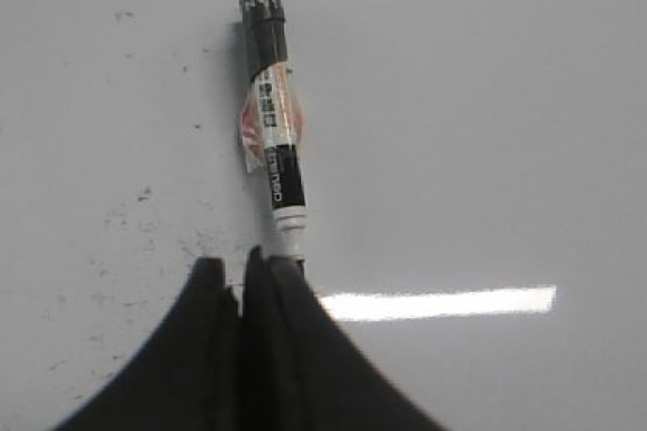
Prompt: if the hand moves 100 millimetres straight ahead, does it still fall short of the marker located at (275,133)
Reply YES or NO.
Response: YES.

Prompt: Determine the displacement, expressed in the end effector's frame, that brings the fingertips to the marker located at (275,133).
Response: Right 16 millimetres, down 42 millimetres, forward 218 millimetres.

